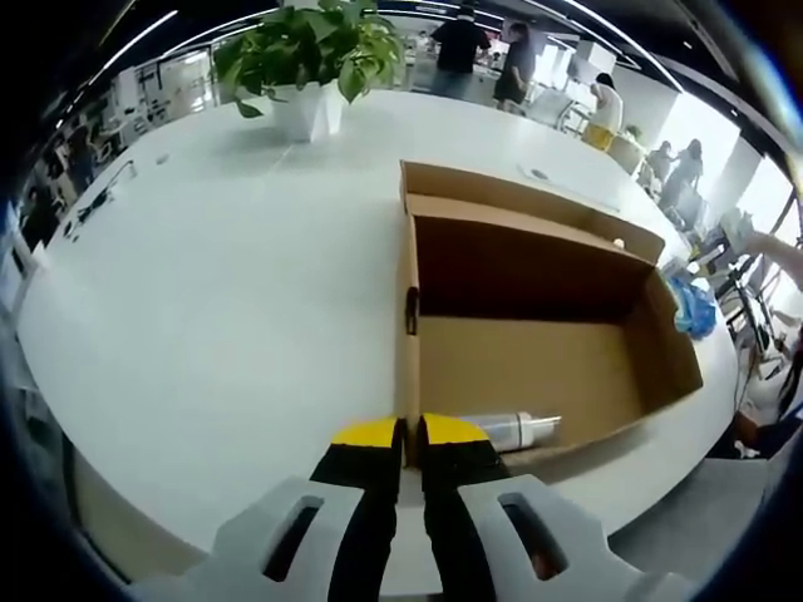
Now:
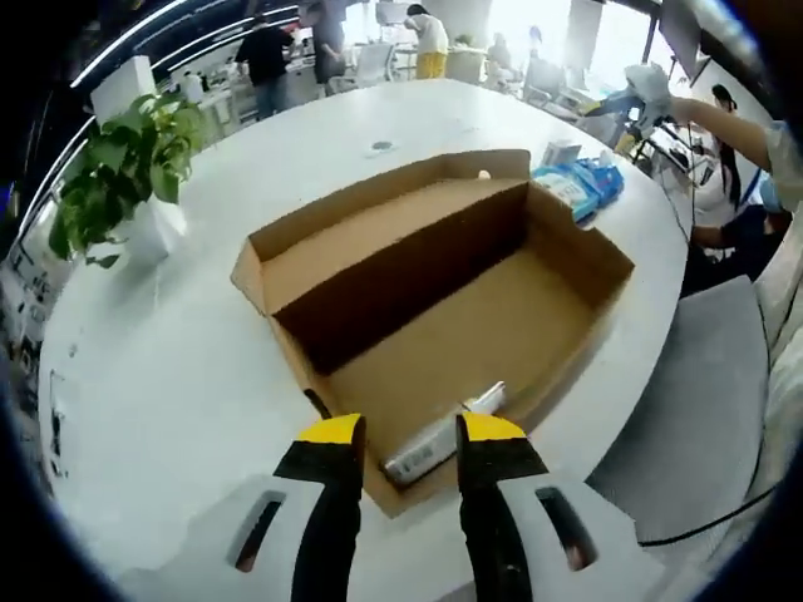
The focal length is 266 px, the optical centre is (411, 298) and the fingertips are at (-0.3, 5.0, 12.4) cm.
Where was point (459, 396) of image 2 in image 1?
[518, 406]
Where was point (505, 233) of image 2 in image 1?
[614, 299]
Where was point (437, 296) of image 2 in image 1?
[536, 315]
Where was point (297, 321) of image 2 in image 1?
[424, 243]
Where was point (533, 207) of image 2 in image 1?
[647, 291]
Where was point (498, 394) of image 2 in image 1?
[549, 426]
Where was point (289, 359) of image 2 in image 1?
[408, 259]
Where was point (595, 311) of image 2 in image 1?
[645, 412]
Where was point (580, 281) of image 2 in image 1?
[646, 381]
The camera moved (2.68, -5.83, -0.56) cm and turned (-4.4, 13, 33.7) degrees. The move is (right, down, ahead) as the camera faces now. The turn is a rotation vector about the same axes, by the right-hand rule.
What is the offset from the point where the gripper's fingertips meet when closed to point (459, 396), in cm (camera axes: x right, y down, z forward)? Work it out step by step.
Match in image 1: (518, 406)
Lens distortion: large, but it has little effect on this depth
Corrected for the turn = (518, 406) rotated by (4.4, -13, -33.7) degrees = (486, 323)
Disparity in y = 323 - 396 = -73 px
Pixels from centre = 323 - 298 = 25 px
Depth = (focal length × move down - pixels from centre × move ahead) / disparity = (266 × (-5.83) - 25 × (-0.56)) / (-73) = (-1550.78 - (-14)) / (-73) = -1536.78 / (-73) = 21.1 cm
Right of the camera ≈ 4.1 cm
Down from the camera ≈ 8.3 cm
From the fingertips = (right, down, depth) - fingertips = (4.1, 8.3, 21.1) - (-0.3, 5.0, 12.4) = (4.4, 3.3, 8.7) cm
Between the fingers? no
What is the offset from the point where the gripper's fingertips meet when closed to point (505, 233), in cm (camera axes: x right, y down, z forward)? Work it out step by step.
Match in image 1: (614, 299)
Lens distortion: too large to triangulate
Depth by eye ≈ 29.3 cm
Right of the camera ≈ 11.1 cm
Down from the camera ≈ -7.6 cm
From the fingertips = (right, down, depth) - fingertips = (11.1, -7.6, 29.3) - (-0.3, 5.0, 12.4) = (11.4, -12.6, 16.9) cm
Between the fingers? no
